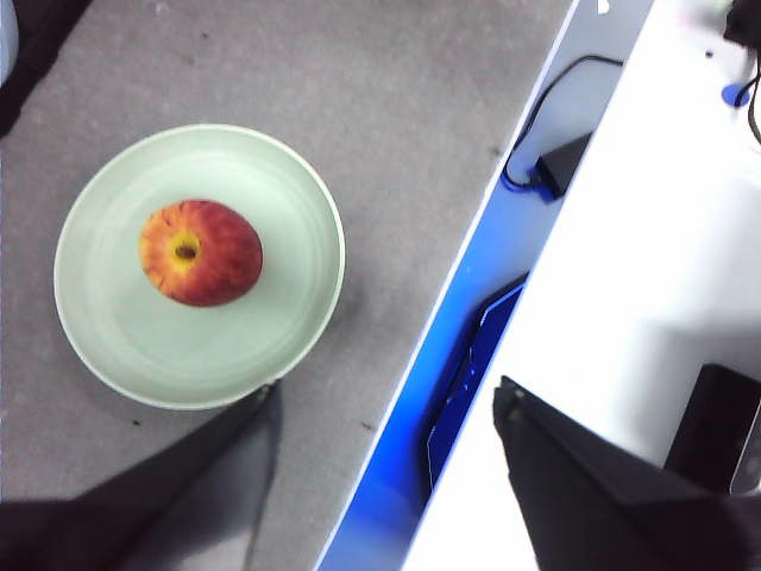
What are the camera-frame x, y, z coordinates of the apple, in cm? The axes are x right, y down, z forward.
(-11.4, -2.0, 32.9)
